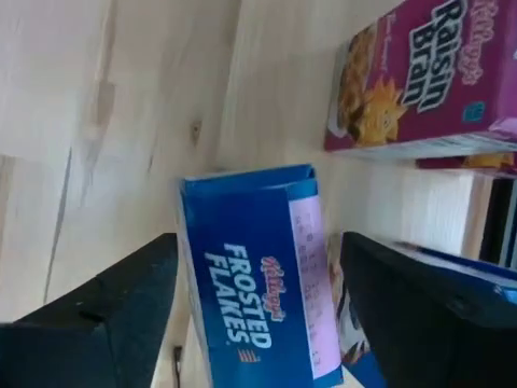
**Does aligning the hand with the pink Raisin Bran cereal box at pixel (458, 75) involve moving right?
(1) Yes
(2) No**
(1)

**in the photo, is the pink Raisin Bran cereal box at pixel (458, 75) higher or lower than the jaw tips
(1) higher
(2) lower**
(1)

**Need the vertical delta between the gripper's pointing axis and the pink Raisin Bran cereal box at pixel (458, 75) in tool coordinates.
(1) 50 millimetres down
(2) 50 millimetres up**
(2)

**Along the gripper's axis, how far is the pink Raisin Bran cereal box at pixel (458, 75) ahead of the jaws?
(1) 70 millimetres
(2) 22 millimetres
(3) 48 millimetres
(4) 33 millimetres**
(3)

